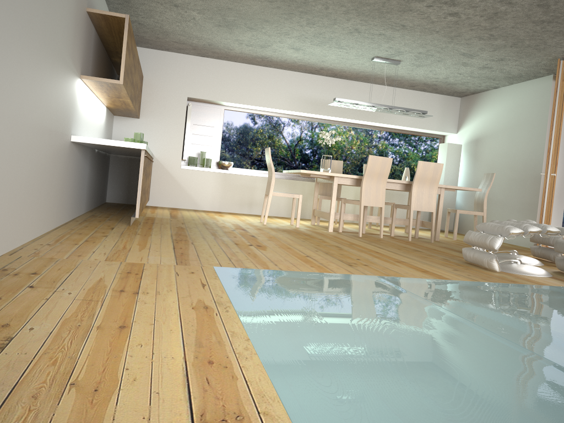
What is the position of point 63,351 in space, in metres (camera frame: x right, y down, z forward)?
(-0.64, 0.46, 1.44)

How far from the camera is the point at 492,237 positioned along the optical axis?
13.4 feet

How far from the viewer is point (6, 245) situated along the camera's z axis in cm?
281

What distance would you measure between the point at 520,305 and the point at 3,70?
3075 mm

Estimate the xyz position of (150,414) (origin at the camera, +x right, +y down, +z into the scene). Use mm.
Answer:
(-302, 498, 1118)

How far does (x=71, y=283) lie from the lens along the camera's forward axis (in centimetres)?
226

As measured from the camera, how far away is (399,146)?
9159mm

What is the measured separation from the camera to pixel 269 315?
6.70 ft

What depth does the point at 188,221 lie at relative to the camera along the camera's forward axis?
5.78 metres

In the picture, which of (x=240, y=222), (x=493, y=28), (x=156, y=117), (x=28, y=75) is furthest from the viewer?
(x=156, y=117)

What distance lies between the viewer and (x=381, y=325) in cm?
207

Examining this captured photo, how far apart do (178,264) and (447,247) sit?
12.8ft

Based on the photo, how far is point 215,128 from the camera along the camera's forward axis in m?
8.28

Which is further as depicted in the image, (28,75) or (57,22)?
(57,22)

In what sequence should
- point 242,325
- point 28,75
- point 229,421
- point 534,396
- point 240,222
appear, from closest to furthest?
point 229,421 < point 534,396 < point 242,325 < point 28,75 < point 240,222

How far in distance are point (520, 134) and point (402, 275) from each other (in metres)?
4.99

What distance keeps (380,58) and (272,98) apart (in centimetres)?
202

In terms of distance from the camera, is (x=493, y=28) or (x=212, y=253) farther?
(x=493, y=28)

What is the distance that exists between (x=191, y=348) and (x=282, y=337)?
1.18 feet

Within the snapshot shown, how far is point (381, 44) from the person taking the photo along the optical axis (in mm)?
6233

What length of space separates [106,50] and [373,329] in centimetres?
531

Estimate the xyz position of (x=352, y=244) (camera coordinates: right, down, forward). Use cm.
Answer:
(73, 50, 506)

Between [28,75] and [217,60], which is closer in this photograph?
[28,75]
